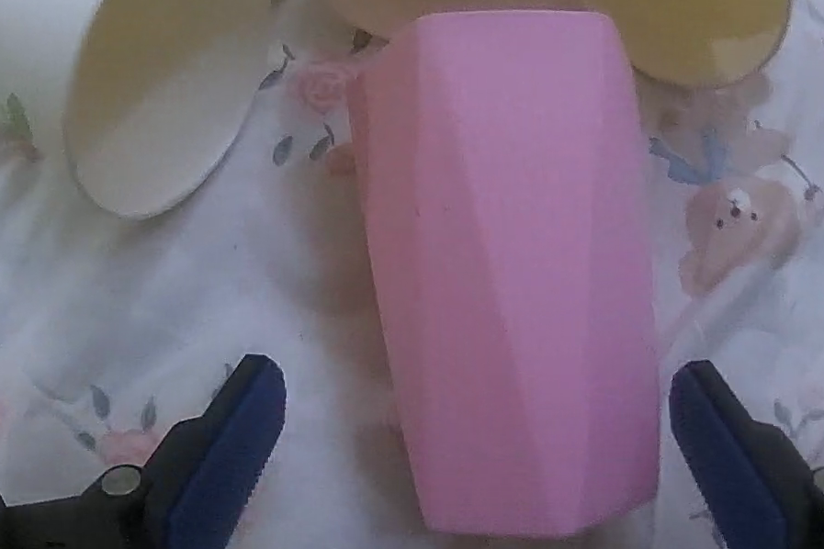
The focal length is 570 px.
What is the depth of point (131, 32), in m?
0.098
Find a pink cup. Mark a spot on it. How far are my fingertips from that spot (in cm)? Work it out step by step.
Where the fingertips would meet: pixel (474, 362), depth ~ 13.1 cm
Pink cup: pixel (500, 145), depth ~ 9.6 cm
Forward = object depth - fingertip depth = 9.6 - 13.1 = -3.5 cm
Right of the fingertips ~ 0.4 cm
Down from the fingertips ~ -4.7 cm
Total distance = sqrt(forward**2 + right**2 + down**2) = sqrt((-3.5)**2 + 0.4**2 + (-4.7)**2) = 5.9 cm
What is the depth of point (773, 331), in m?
0.145
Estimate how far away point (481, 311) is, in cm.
9.3
